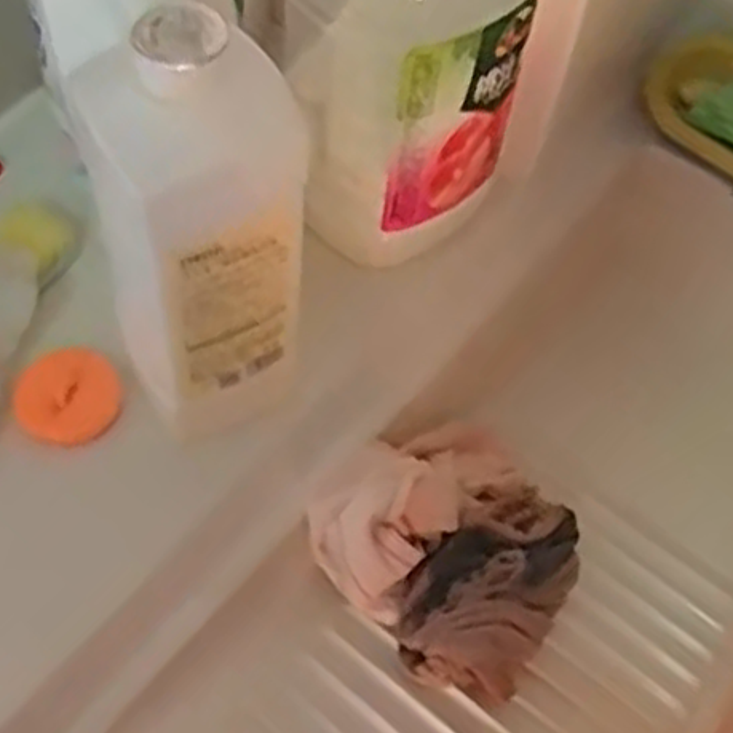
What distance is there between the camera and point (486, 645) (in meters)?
0.513

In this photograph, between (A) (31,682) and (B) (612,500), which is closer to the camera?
(A) (31,682)

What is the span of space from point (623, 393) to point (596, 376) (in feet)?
0.066

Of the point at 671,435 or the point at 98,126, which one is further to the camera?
the point at 671,435

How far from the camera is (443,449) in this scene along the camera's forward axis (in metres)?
0.629

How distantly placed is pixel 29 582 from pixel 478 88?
0.331 meters

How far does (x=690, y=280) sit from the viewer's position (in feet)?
2.281

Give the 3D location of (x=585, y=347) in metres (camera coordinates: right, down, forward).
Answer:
(0.141, -0.012, 0.695)

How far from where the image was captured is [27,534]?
1.708 feet

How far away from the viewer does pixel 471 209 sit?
62.6 cm

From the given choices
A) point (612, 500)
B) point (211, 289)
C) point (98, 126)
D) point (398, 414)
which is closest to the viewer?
point (98, 126)

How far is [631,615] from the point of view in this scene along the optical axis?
65.0 centimetres

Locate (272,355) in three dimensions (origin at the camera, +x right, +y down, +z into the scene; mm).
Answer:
(-47, -5, 525)

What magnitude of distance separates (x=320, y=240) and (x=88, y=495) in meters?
0.193

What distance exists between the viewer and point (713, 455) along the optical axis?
668 mm

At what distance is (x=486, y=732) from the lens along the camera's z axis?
1.782 feet

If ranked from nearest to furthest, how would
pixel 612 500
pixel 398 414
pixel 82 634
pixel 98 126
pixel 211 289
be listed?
pixel 98 126 → pixel 211 289 → pixel 82 634 → pixel 398 414 → pixel 612 500

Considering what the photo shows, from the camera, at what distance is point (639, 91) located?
2.306ft

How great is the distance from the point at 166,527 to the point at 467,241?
0.241 m

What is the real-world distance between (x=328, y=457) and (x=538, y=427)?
0.557 ft

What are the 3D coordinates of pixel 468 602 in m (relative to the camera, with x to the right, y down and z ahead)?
(0.052, 0.122, 0.542)

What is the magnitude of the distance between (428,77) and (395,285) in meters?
0.143

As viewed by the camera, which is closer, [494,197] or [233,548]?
[233,548]
